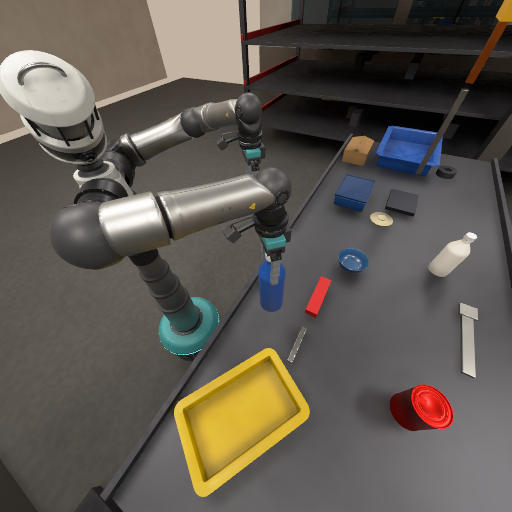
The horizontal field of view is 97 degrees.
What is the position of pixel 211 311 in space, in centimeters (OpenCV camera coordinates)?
(-27.3, 34.1, 137.1)

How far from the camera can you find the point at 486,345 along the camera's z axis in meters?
0.756

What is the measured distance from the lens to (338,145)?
11.677 feet

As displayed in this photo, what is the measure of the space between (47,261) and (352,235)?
276.6 centimetres

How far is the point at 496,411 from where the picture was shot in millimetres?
641

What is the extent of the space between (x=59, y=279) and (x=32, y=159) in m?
2.996

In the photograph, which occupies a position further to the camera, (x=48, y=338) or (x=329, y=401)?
(x=48, y=338)

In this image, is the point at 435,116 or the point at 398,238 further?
the point at 435,116

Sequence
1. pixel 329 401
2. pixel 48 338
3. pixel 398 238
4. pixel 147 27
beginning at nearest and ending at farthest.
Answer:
pixel 329 401 < pixel 398 238 < pixel 48 338 < pixel 147 27

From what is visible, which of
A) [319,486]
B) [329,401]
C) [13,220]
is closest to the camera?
[319,486]

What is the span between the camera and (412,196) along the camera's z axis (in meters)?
1.236

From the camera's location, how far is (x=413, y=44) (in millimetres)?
2151

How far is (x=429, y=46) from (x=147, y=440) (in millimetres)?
3409

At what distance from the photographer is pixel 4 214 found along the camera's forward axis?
8.913 ft

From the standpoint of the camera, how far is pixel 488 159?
7.003 feet

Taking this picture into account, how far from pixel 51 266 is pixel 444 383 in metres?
2.966

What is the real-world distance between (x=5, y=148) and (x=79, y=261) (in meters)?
5.897

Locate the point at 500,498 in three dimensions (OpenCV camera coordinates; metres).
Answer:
(0.584, 0.580, 0.534)

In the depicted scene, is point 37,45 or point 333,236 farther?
point 37,45

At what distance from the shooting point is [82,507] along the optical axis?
1.077m

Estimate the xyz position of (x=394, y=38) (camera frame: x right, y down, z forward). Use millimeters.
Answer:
(1495, -2347, 2412)

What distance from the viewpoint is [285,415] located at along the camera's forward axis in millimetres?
648

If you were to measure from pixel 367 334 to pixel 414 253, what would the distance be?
1.618 ft
